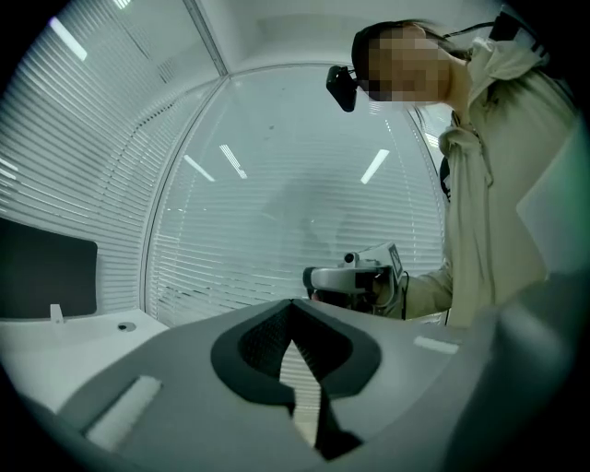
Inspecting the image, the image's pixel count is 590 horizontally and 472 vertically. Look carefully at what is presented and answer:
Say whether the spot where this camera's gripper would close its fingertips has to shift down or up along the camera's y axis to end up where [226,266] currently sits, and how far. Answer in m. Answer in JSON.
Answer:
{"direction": "down", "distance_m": 0.048}

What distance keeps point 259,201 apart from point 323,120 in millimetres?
457

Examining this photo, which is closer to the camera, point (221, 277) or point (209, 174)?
point (221, 277)

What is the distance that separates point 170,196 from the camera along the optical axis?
494 mm

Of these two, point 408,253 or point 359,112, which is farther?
point 359,112

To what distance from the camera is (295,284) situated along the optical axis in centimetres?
39.0

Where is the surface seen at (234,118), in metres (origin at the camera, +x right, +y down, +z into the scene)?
(-0.303, -0.591, 0.545)

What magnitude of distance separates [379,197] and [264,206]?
1.261 ft

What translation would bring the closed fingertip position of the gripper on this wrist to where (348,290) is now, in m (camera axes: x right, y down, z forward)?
(0.057, 0.015, 0.047)

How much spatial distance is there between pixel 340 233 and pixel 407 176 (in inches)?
14.31

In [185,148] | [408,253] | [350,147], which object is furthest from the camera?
[185,148]

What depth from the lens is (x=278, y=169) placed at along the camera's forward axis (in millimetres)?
462

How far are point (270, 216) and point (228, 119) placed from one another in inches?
24.01

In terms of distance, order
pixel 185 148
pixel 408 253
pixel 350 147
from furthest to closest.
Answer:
1. pixel 185 148
2. pixel 350 147
3. pixel 408 253

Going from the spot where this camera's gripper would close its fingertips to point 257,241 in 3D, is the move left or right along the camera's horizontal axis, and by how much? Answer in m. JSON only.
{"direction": "left", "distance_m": 0.124}

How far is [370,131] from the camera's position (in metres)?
0.470

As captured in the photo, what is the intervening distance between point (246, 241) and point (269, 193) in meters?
0.177

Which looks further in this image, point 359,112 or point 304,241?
point 359,112

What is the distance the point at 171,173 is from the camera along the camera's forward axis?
513 mm

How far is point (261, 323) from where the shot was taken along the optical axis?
0.072 metres

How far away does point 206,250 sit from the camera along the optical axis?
17.04 inches

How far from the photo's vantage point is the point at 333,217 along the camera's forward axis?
41.6cm

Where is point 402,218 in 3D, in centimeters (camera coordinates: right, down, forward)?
(35.9, -5.5, 39.6)

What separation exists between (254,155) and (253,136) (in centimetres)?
11.2

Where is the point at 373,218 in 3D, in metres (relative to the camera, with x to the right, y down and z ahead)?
(0.250, -0.052, 0.404)

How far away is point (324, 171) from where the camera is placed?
445mm

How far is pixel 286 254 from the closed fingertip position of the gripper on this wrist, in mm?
300
